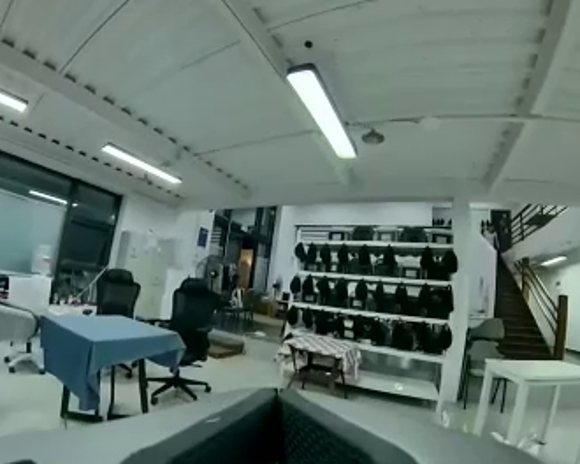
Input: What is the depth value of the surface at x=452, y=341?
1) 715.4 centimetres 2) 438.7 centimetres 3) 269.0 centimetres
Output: 3)
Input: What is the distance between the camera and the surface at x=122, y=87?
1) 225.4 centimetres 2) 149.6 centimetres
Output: 1)
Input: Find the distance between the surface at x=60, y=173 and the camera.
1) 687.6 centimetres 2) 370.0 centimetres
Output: 2)
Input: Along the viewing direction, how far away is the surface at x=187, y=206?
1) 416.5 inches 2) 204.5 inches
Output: 2)
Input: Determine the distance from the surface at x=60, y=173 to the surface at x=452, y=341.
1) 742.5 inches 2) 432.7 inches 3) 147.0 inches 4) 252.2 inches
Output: 4)
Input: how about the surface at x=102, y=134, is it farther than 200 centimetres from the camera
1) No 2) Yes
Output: 2)
